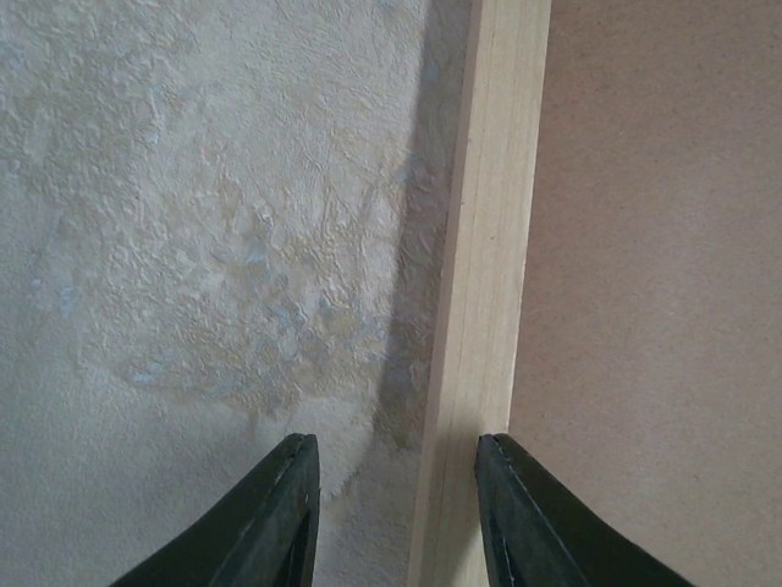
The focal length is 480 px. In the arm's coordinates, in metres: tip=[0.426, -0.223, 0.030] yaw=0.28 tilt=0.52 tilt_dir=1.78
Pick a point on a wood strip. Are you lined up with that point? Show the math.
Wood strip: pixel (473, 361)
Where the gripper would land: (396, 446)
Error right in the image ≈ 0.015 m
Error up in the image ≈ 0.021 m
Image right, in the arm's axes = (cos(yaw), sin(yaw)) = (cos(0.28), sin(0.28)) = (0.961, 0.276)
Image up, in the arm's axes = (-sin(yaw), cos(yaw)) = (-0.276, 0.961)
Move = error right × image right + error up × image up = 0.015 × (0.961, 0.276) + 0.021 × (-0.276, 0.961) = (0.009, 0.024) m
Goal = tip + move = (0.426, -0.223) + (0.009, 0.024) = (0.435, -0.199) m
Distance to move = √(0.009² + 0.024²) = 0.026 m
Lined up (within 0.02 m)? 0.026 ≥ 0.02, so no
